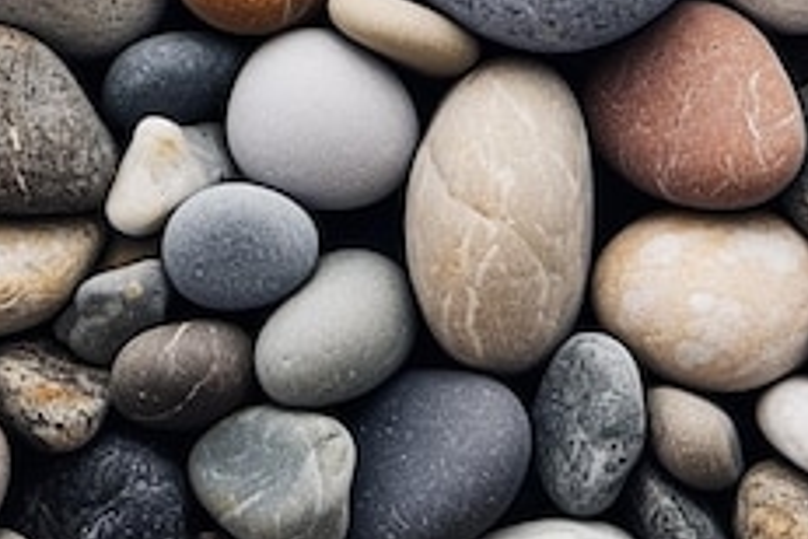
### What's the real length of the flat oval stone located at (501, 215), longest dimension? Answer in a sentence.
The true length of the flat oval stone located at (501, 215), not its pixel size, is 5.2 centimeters.

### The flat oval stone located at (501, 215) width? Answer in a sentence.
Measured across, the flat oval stone located at (501, 215) comes to 3.1 centimeters.

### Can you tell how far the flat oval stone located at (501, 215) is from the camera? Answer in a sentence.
The range from the camera to the flat oval stone located at (501, 215) is 56.0 centimeters.

